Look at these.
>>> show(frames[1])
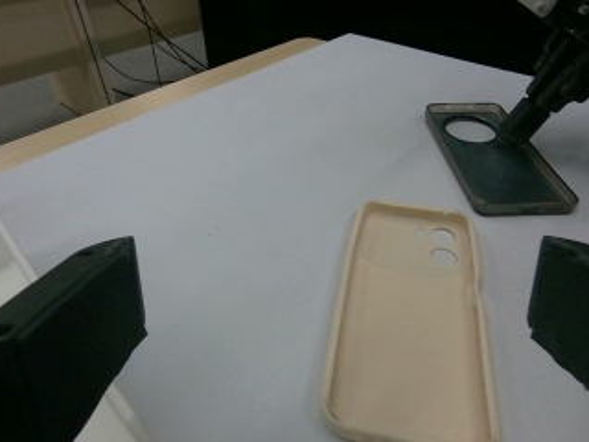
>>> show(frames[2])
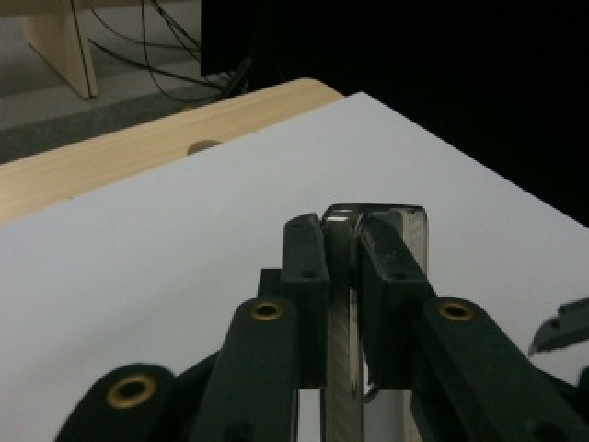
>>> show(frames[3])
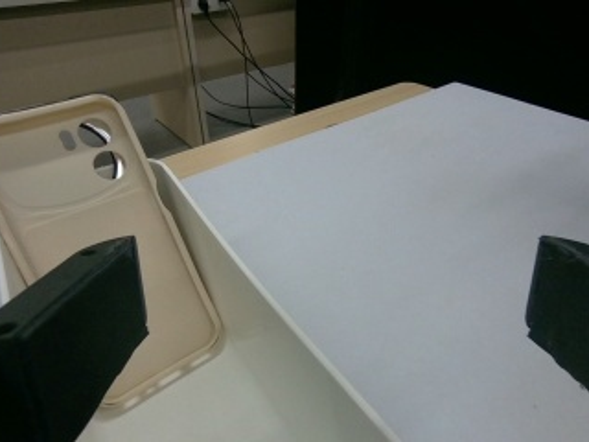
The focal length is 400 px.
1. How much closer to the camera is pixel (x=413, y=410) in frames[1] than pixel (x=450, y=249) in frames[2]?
17.0 cm.
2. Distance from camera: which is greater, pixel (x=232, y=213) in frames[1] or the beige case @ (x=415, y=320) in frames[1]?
Pixel (x=232, y=213) in frames[1].
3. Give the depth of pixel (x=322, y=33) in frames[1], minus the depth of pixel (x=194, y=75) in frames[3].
-31.5 cm.
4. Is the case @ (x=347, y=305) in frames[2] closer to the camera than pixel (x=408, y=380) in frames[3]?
Yep.
